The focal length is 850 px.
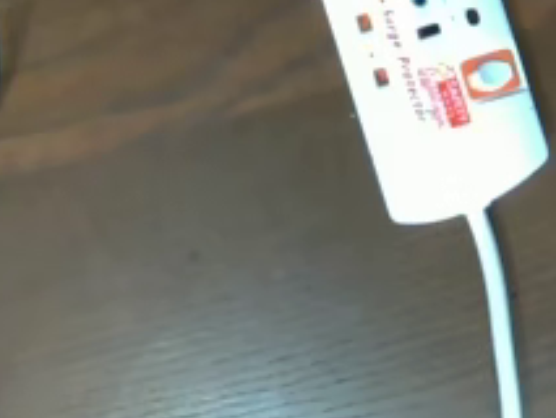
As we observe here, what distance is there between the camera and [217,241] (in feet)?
1.233

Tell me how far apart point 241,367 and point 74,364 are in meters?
0.080

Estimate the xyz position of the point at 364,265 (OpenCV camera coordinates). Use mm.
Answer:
(36, 24, 366)

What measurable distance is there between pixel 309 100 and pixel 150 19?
0.080m

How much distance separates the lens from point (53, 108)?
1.255 ft

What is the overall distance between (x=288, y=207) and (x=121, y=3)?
0.386 ft

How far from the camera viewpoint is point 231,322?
37.8cm

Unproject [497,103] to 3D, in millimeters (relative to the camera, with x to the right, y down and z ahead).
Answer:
(83, -41, 328)

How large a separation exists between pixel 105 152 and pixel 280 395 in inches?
5.26

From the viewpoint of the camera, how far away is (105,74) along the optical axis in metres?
0.377

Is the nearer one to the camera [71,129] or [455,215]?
[455,215]

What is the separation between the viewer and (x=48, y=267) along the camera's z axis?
15.35 inches

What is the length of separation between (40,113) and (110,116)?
3.4cm

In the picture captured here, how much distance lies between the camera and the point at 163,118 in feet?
1.229

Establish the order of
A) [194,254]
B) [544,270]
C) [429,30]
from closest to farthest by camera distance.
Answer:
[429,30], [544,270], [194,254]

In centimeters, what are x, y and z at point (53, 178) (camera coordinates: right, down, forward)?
(-10.4, -1.4, 38.6)

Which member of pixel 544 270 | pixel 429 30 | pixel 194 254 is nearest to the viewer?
pixel 429 30

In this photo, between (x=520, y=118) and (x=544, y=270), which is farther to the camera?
(x=544, y=270)

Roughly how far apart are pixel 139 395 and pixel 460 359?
0.472 ft

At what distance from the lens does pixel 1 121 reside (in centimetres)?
38.7

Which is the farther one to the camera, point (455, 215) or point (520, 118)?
point (455, 215)

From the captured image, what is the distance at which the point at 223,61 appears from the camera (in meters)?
0.368

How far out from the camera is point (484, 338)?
361mm
